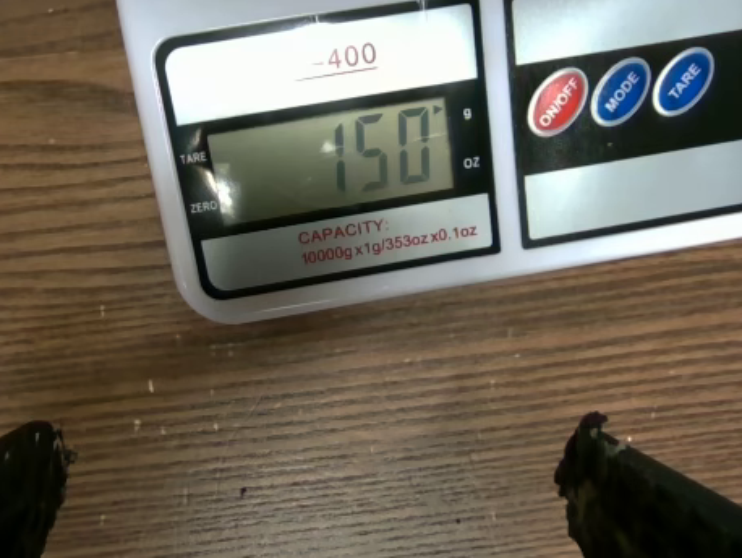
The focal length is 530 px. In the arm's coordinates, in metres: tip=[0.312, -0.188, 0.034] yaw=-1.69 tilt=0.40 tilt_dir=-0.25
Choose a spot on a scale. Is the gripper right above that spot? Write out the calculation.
Scale: pixel (336, 274)
Spot straight below the gripper: (308, 388)
Error right in the picture ≈ 0.005 m
Error up in the picture ≈ 0.031 m
Picture right, in the arm's axes = (cos(yaw), sin(yaw)) = (cos(-1.69), sin(-1.69)) = (-0.119, -0.993)
Picture up, in the arm's axes = (-sin(yaw), cos(yaw)) = (0.993, -0.119)
Move = error right × picture right + error up × picture up = 0.005 × (-0.119, -0.993) + 0.031 × (0.993, -0.119) = (0.030, -0.009) m
Target = tip + move = (0.312, -0.188) + (0.030, -0.009) = (0.342, -0.197) m
Length of the move = √(0.030² + (-0.009)²) = 0.031 m
Lined up (within 0.02 m)? 0.031 ≥ 0.02, so no
